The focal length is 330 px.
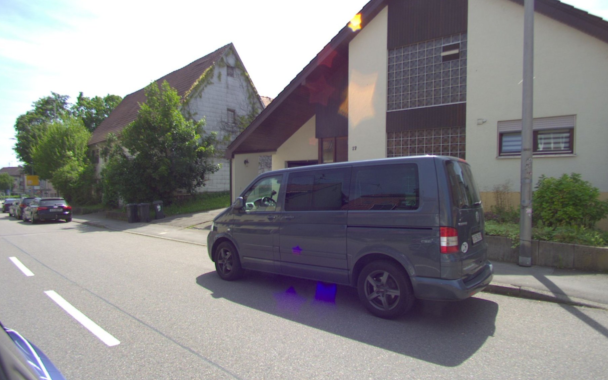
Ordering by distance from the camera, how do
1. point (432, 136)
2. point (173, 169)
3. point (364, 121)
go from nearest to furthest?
1. point (432, 136)
2. point (364, 121)
3. point (173, 169)

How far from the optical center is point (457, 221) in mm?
3591

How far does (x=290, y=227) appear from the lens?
16.1 feet

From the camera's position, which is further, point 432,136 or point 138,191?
point 138,191

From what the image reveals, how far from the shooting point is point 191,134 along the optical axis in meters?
18.5

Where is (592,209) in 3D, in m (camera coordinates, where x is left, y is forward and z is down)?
(-5.84, 6.81, 0.40)

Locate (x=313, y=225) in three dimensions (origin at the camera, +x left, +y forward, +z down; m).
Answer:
(-0.13, 4.63, 0.47)

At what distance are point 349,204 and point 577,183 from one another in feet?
19.0

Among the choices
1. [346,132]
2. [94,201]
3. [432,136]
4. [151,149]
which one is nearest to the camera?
[432,136]

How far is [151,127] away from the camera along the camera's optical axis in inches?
703

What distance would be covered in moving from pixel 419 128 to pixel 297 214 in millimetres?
7378

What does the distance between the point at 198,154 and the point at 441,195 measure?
17.2 m

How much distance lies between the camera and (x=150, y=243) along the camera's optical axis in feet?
34.9

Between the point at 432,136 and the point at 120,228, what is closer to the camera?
the point at 432,136

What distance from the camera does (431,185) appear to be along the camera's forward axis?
12.3 feet

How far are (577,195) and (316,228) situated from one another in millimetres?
5799

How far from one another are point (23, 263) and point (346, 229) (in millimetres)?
7677

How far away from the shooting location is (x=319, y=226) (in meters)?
4.57

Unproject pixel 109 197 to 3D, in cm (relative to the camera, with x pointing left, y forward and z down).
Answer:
(1455, 2493, 58)

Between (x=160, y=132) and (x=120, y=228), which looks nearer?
(x=120, y=228)

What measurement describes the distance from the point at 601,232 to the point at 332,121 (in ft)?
29.5

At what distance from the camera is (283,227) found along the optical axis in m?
4.99

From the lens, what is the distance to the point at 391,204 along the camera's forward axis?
13.0 feet
